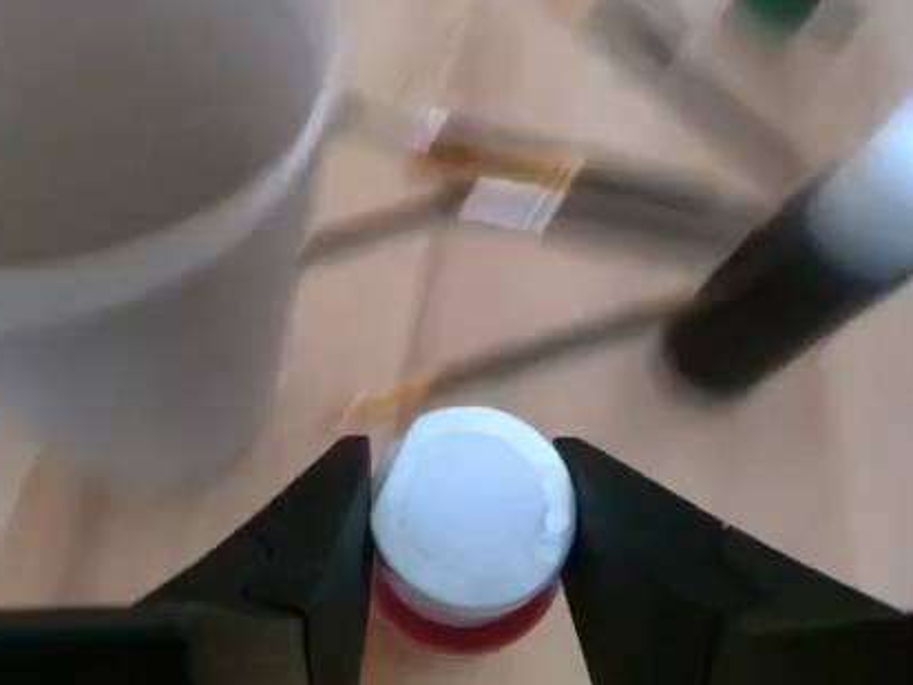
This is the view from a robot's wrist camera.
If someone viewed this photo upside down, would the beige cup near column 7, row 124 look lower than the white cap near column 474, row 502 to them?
Yes

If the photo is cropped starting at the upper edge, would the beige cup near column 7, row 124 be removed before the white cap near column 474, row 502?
Yes

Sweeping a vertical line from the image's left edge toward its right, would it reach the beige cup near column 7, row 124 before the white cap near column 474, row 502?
Yes

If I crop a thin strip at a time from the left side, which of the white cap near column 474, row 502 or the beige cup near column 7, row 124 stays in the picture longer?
The white cap

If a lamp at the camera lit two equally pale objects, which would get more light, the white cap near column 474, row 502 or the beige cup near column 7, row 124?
The white cap

